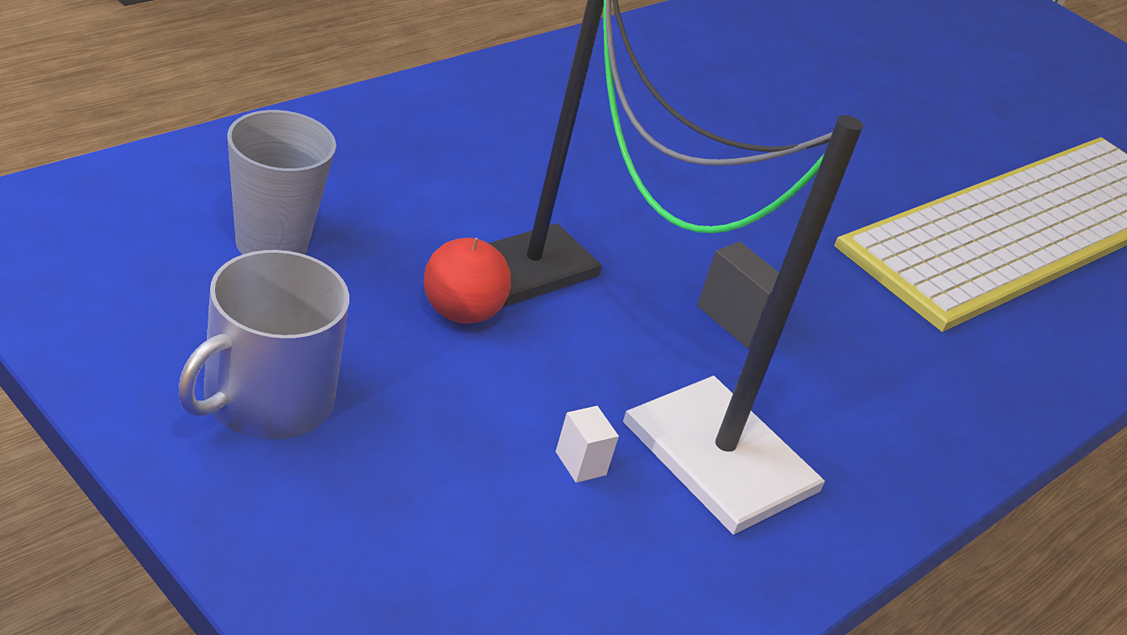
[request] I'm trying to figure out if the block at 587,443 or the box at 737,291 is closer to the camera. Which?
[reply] Comparing the block at 587,443 with the box at 737,291, the nearer to the camera is the block.
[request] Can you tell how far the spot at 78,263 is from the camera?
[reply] The spot at 78,263 appears at a camera distance of 108.6 centimetres.
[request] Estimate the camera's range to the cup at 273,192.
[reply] From where the picture was taken, the cup at 273,192 is about 107.4 centimetres away.
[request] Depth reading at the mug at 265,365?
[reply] From the look of it, the mug at 265,365 is 94.5 centimetres from the camera.
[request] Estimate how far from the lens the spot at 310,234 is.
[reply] The spot at 310,234 sits 113.5 centimetres from the camera.
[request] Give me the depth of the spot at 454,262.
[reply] The distance between the camera and the spot at 454,262 comes out to 108.6 centimetres.
